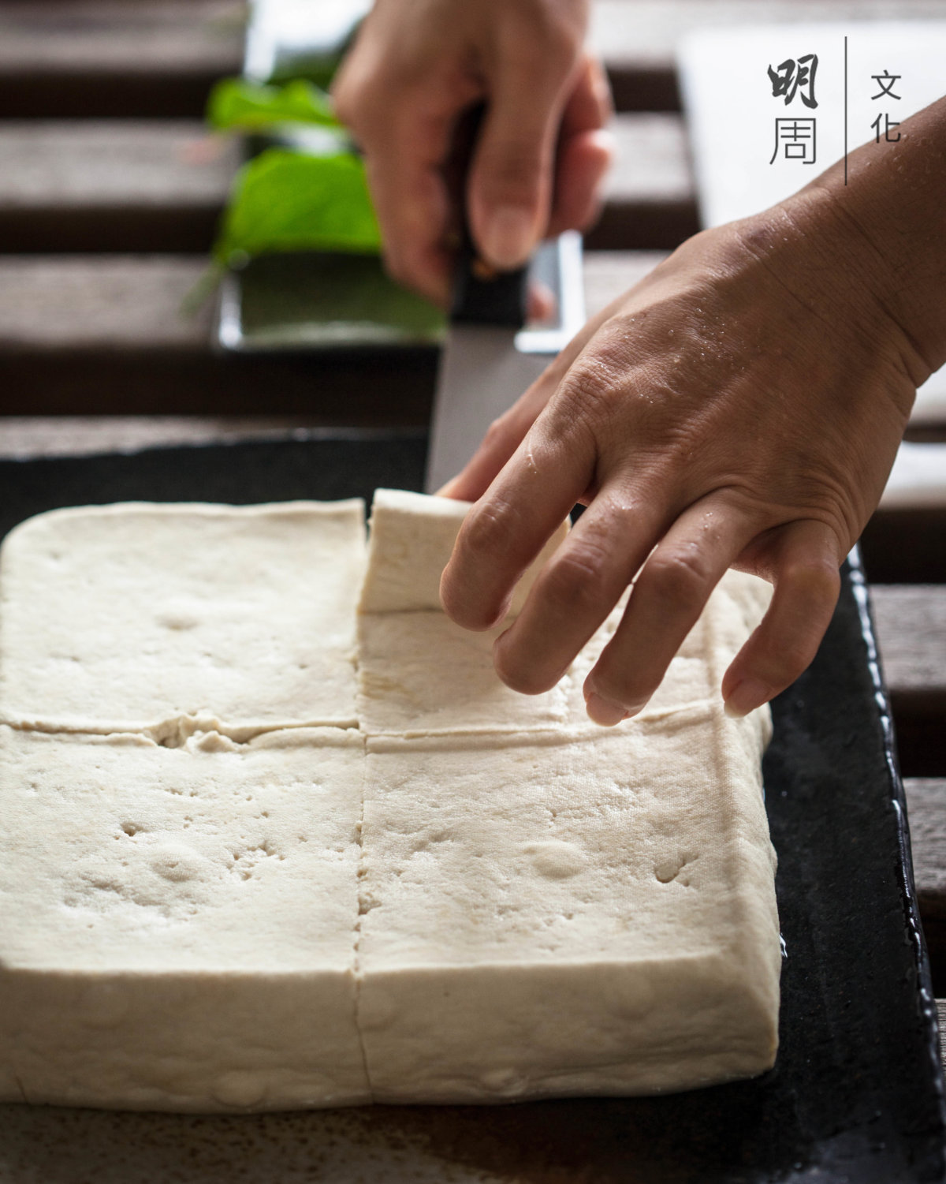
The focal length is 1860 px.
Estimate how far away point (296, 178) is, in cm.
75.1
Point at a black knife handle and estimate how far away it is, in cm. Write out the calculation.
Position in the image: (469, 269)
Edge pixels: (464, 113), (493, 323)
Size in the image = sqrt((493 - 464)**2 + (323 - 113)**2) = 212 px
Actual size ~ 7.8 cm
Depth = focal length * actual size / size in the image = 1860 * 7.8 / 212 = 68.4 cm
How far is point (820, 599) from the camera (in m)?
0.496
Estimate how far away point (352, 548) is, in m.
0.612
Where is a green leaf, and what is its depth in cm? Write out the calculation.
Position in the image: (299, 206)
Edge pixels: (223, 217), (370, 198)
Size in the image = sqrt((370 - 223)**2 + (217 - 198)**2) = 148 px
Actual size ~ 6.0 cm
Depth = focal length * actual size / size in the image = 1860 * 6.0 / 148 = 75.4 cm
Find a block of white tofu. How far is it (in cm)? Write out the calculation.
Position in the image: (568, 912)
Edge pixels: (359, 965), (771, 858)
Size in the image = sqrt((771 - 359)**2 + (965 - 858)**2) = 426 px
Actual size ~ 11.7 cm
Depth = focal length * actual size / size in the image = 1860 * 11.7 / 426 = 51.1 cm
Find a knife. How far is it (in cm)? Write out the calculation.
Position in the image: (499, 344)
Edge pixels: (424, 486), (566, 233)
Size in the image = sqrt((566 - 424)**2 + (486 - 233)**2) = 290 px
Actual size ~ 10.4 cm
Depth = focal length * actual size / size in the image = 1860 * 10.4 / 290 = 66.7 cm
